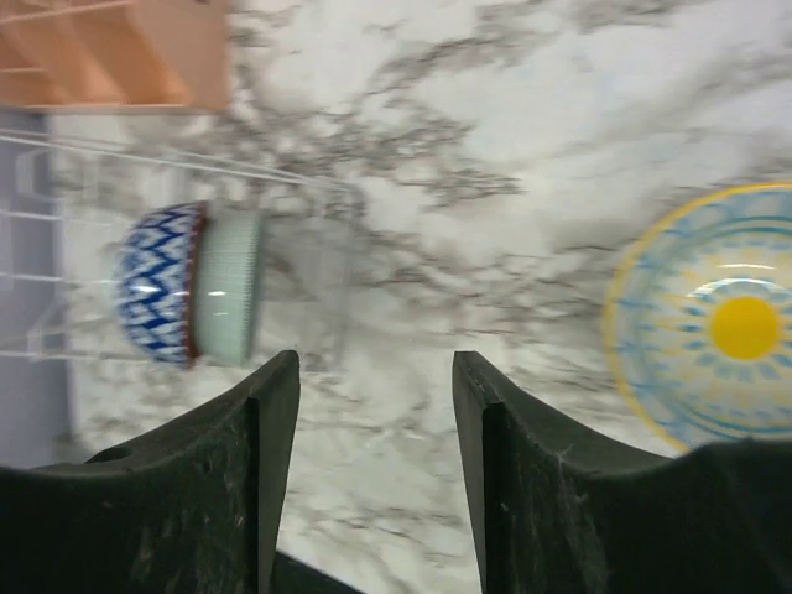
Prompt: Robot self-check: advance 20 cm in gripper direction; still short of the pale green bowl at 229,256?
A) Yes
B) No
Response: B

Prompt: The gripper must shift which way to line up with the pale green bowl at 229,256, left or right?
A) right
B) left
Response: B

